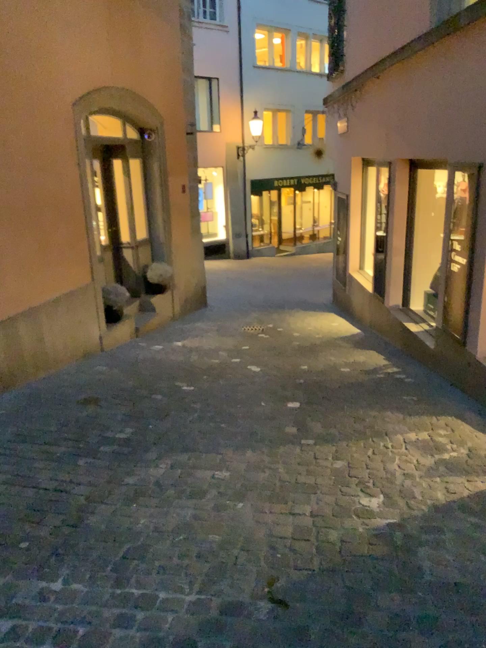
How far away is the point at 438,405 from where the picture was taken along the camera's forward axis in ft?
13.5

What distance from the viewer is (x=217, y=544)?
235cm

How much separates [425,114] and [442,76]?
1.32ft

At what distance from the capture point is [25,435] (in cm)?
364

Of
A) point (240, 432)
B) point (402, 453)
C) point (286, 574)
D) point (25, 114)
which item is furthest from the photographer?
point (25, 114)

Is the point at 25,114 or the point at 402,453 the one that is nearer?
the point at 402,453

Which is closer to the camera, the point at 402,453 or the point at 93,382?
the point at 402,453

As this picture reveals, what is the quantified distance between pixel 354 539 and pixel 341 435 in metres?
1.26

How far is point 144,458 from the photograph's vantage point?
331cm

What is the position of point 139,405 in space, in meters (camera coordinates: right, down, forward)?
(-0.82, 0.70, 4.28)

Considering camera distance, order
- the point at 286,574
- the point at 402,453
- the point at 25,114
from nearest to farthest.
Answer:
1. the point at 286,574
2. the point at 402,453
3. the point at 25,114

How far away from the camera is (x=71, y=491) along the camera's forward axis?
2.88 metres

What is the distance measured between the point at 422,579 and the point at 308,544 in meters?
0.48

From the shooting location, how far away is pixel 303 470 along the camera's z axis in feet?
10.0

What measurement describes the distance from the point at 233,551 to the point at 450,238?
337cm

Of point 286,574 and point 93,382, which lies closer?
point 286,574

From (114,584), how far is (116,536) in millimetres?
352

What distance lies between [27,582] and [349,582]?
49.7 inches

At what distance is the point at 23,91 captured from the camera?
4664mm

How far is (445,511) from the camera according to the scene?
2557 millimetres

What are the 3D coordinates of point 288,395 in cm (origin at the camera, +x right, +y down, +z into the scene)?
(39, 65, 450)

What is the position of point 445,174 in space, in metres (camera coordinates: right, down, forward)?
(1.72, -1.20, 4.55)

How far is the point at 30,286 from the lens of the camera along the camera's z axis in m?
4.89
